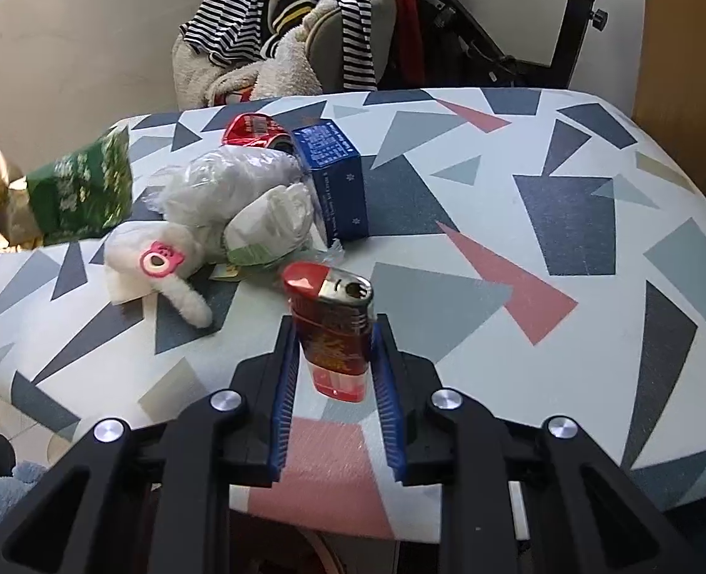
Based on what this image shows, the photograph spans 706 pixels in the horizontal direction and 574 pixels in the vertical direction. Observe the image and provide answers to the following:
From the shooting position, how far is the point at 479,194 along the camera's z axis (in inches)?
13.64

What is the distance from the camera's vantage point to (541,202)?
0.326 metres

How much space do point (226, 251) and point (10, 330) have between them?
286mm

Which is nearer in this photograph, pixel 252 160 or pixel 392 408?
pixel 392 408

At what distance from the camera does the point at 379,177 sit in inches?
15.23

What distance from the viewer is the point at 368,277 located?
0.297 metres

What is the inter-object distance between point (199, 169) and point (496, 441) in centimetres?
27.4

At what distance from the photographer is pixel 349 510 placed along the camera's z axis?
19.0cm

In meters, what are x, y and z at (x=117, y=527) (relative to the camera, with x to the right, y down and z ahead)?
(-0.040, 0.045, 0.050)

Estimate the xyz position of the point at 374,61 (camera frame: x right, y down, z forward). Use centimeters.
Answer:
(5.6, -51.4, 77.7)

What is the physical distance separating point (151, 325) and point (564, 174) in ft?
1.391

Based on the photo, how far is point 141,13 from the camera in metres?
0.805

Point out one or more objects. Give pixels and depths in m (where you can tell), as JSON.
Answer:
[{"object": "blue box", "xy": [334, 184], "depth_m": 0.281}, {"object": "clear plastic bag", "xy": [234, 190]}, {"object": "pink ring", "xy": [159, 262]}, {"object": "red lighter", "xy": [334, 334], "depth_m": 0.102}, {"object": "wrapper", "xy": [74, 193], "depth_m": 0.145}, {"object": "crushed red can", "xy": [252, 130]}]

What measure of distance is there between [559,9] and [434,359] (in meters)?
1.205

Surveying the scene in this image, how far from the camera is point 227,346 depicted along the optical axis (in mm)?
270

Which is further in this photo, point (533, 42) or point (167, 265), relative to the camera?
point (533, 42)

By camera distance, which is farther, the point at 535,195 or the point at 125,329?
the point at 535,195

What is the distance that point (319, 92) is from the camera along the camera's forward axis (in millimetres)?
694
